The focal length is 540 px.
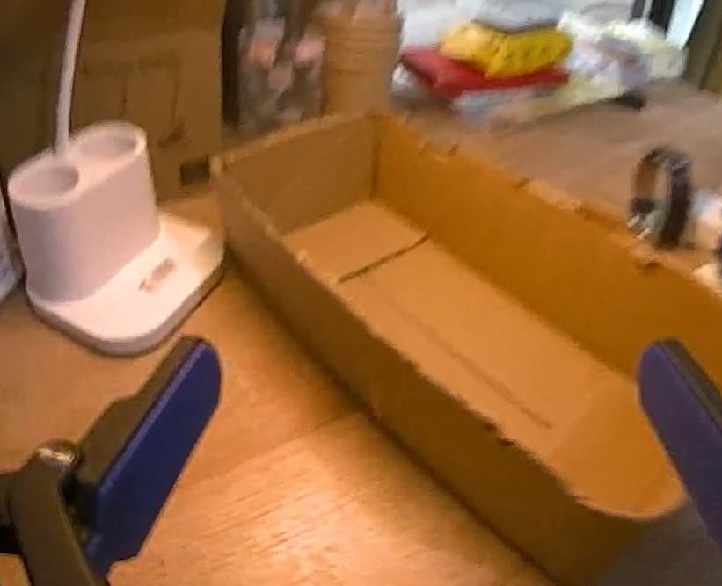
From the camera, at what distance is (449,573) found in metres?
0.180

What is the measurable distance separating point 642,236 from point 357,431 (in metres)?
0.252

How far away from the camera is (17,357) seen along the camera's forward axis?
23.9cm

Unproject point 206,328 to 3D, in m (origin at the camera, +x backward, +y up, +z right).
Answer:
(-0.274, -0.020, -0.080)

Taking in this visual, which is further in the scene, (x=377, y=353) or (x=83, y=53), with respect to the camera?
(x=83, y=53)

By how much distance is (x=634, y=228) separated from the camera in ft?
1.149

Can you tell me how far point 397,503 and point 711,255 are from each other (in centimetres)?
29.3

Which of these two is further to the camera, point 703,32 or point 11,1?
point 703,32

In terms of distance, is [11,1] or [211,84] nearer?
[11,1]

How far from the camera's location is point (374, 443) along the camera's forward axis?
224 mm

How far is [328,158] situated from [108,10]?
6.38 inches

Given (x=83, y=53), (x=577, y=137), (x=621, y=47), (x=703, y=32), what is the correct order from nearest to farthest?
(x=83, y=53) < (x=577, y=137) < (x=621, y=47) < (x=703, y=32)

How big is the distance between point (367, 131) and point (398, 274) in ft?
0.308

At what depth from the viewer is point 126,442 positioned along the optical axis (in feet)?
0.269

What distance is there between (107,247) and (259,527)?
163mm

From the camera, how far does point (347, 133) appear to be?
1.047 feet

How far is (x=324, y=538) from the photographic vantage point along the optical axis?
0.190m

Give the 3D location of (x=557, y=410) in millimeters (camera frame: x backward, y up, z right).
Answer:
(-237, -58, 90)

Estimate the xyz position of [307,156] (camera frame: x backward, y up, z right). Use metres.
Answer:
(-0.308, 0.079, -0.032)

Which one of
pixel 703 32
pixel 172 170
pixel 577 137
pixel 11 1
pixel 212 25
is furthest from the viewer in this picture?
pixel 703 32

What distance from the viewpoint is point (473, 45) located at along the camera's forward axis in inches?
19.89

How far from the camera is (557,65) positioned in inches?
21.44

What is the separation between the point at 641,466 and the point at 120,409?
0.214m
